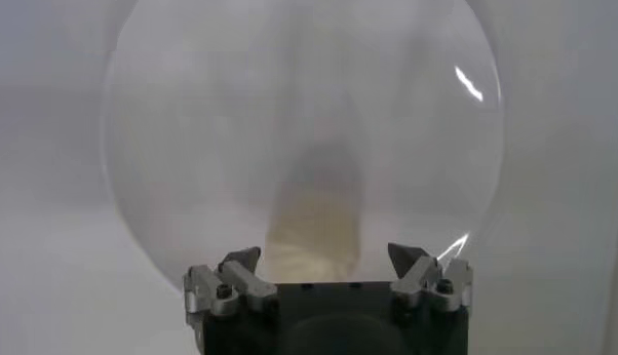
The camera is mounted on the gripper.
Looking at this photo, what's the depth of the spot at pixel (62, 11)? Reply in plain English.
About 0.249 m.
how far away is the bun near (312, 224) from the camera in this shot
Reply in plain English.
Approximately 0.292 m.
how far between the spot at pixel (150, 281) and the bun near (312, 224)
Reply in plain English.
0.141 m or so.
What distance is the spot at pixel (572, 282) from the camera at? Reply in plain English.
Roughly 0.345 m.
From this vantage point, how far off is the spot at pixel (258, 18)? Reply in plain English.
Close to 0.262 m.
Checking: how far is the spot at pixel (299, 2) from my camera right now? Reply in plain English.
Its depth is about 0.264 m.
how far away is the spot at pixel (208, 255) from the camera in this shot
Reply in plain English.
0.274 m or so.
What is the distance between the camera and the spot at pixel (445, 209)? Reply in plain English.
0.304 m, roughly.
